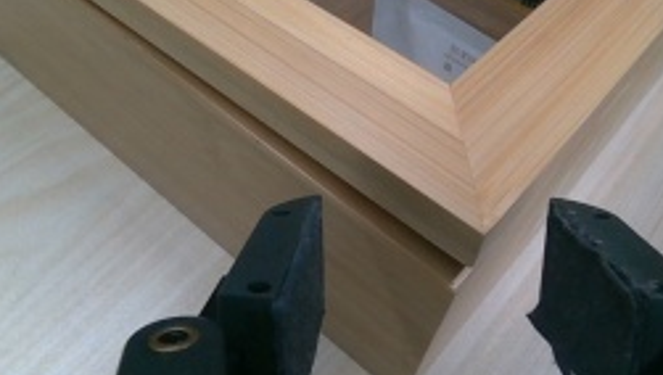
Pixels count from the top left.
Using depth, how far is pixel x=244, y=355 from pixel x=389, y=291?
About 5.5 cm

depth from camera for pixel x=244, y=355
About 7.5 cm

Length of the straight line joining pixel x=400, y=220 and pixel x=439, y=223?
About 1.5 cm

